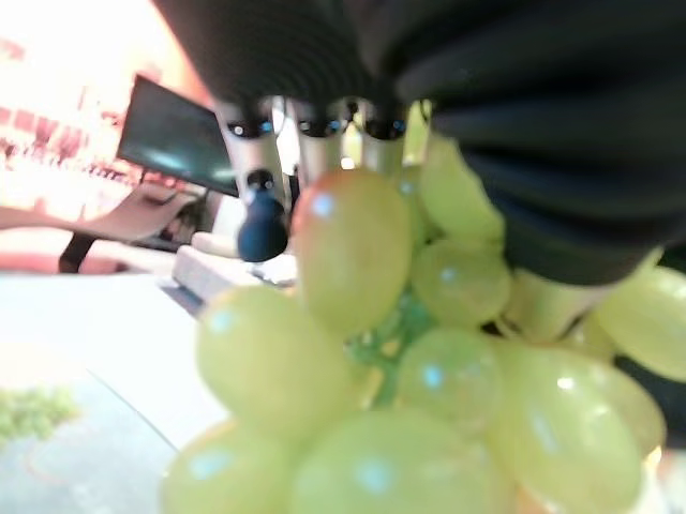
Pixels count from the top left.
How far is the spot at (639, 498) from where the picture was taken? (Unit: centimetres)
6.4 centimetres
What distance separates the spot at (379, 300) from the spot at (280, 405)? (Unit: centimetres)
3.6 centimetres
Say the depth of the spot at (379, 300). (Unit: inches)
3.5 inches
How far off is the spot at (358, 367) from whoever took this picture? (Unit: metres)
0.092 metres
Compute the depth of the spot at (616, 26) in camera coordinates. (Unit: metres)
0.038 metres
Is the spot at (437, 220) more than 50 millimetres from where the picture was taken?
yep
